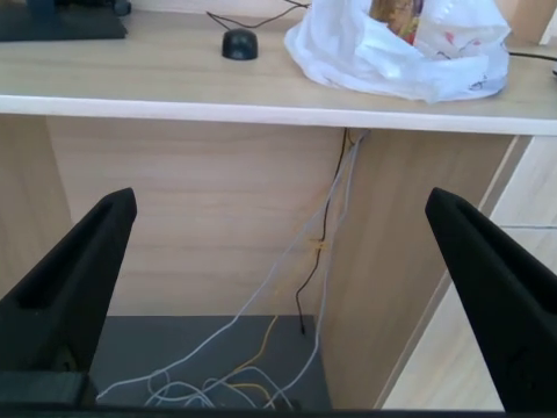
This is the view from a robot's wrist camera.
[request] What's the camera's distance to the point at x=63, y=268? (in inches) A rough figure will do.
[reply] 4 in
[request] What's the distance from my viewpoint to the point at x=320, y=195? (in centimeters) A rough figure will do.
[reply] 98 cm
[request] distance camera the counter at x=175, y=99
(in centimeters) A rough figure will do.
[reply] 37 cm
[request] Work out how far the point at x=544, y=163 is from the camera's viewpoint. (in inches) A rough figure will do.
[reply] 18 in
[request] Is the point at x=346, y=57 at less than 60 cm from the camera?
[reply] yes
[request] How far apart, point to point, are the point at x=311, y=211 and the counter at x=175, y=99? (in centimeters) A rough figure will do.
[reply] 68 cm
